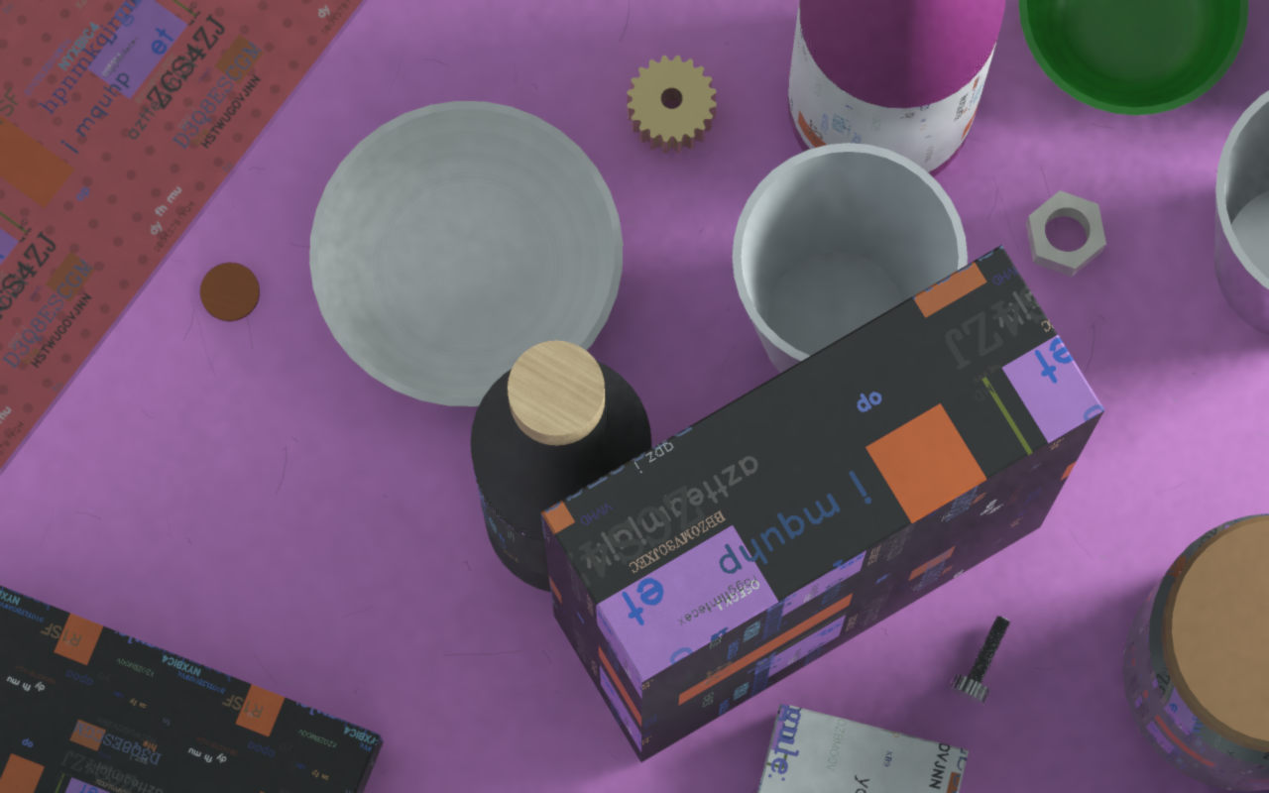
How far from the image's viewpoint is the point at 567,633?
1574 millimetres

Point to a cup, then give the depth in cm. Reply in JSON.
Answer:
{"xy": [840, 245], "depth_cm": 160.7}

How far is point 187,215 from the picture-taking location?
100.89 inches

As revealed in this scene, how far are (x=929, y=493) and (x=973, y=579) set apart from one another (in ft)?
0.75

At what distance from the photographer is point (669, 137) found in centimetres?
160.8

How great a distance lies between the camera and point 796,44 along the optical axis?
154.0 centimetres

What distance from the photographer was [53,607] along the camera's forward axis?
5.151 ft

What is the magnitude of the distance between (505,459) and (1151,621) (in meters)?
0.23

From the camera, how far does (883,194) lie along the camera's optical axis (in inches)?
60.98

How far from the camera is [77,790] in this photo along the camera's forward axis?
155.7 centimetres

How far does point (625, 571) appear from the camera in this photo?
1.37 metres

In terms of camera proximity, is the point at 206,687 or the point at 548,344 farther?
the point at 206,687

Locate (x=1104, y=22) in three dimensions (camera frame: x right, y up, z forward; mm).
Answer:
(173, 138, 1631)

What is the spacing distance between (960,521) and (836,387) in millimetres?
87

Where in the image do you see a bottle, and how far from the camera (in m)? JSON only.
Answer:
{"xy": [548, 445], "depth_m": 1.392}

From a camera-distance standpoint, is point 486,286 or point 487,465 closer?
point 487,465

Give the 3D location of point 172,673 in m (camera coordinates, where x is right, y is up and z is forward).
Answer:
(-0.163, -0.098, 1.565)

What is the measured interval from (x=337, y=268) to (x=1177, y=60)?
12.48 inches
